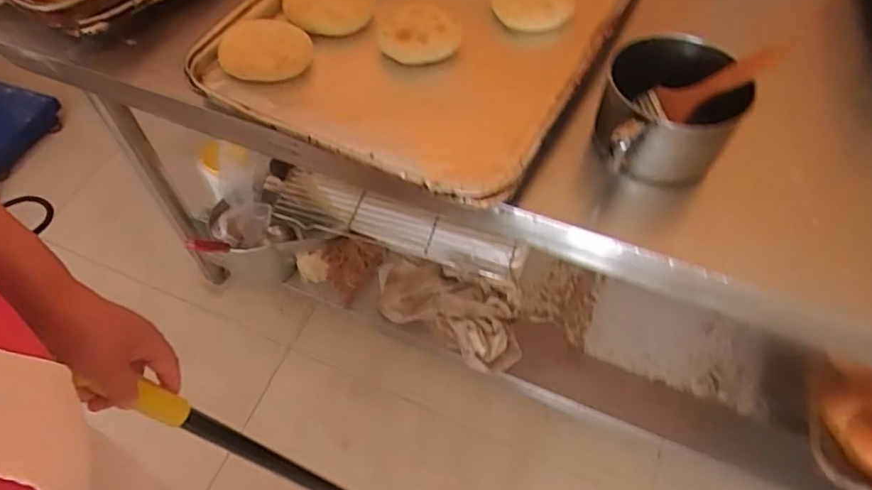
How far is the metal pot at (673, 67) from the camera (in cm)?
54.3
